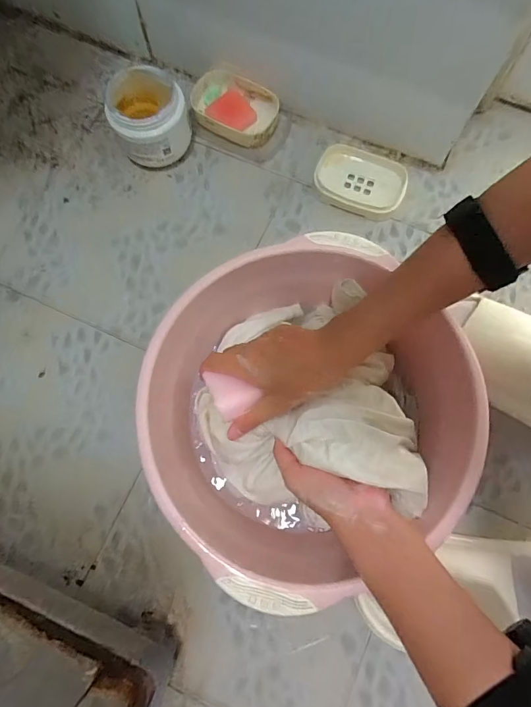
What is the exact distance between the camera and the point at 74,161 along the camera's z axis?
22.76 inches

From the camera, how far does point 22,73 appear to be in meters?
0.61

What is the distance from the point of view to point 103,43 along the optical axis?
0.62 m

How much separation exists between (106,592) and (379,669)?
29.9 centimetres

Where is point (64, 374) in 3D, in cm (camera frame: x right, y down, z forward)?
(-24.8, 2.7, 50.3)

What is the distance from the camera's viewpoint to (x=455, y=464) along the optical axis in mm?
373

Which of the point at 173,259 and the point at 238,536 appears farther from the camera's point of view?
the point at 173,259

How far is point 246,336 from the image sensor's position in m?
0.45

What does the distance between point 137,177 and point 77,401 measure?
317 mm

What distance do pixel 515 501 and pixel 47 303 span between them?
617 millimetres

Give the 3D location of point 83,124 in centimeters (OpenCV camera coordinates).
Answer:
(-26.6, -33.6, 59.4)

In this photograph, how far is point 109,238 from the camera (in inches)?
21.71

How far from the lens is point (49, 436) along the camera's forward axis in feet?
1.57

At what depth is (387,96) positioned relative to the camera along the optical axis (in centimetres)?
54.4

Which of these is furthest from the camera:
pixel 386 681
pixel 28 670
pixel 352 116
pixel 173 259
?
pixel 352 116

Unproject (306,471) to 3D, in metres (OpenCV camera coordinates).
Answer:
(0.036, 0.102, 0.352)

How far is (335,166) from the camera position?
556 millimetres

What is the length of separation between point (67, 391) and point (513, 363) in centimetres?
50.9

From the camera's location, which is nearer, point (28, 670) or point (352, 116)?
point (28, 670)

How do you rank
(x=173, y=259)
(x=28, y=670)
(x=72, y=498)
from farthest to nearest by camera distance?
(x=173, y=259) → (x=72, y=498) → (x=28, y=670)

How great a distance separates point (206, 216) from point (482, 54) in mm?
372

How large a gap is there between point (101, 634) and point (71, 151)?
0.60m

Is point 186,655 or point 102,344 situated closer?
point 186,655
